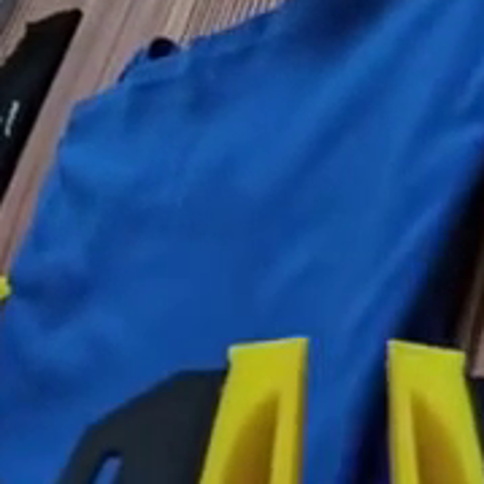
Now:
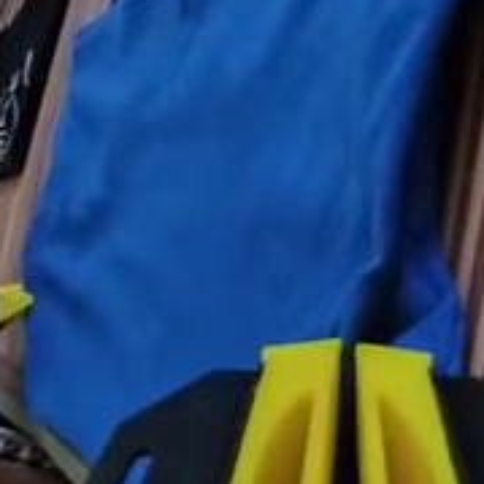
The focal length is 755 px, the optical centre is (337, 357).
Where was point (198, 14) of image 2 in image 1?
[208, 115]
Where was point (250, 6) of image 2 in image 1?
[267, 127]
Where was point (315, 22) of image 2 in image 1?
[335, 164]
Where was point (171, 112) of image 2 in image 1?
[171, 209]
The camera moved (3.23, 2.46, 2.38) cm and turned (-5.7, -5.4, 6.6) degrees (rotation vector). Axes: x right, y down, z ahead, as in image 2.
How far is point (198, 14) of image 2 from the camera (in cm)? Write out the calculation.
Match in image 1: (208, 115)
Lens distortion: too large to triangulate
Depth by eye ≈ 50.4 cm
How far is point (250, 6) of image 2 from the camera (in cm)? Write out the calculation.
Match in image 1: (267, 127)
Lens distortion: too large to triangulate
Depth by eye ≈ 42.4 cm
